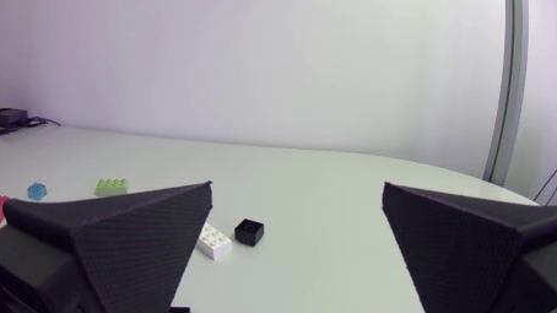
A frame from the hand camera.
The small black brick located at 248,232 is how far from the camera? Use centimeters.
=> approx. 37.0 cm
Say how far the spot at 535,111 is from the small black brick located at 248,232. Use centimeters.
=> approx. 113.8 cm
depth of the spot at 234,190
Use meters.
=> approx. 0.532 m
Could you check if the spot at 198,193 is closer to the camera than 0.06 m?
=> nope
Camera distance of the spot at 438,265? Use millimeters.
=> approx. 70 mm
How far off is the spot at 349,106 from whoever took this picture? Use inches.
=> approx. 30.3 in
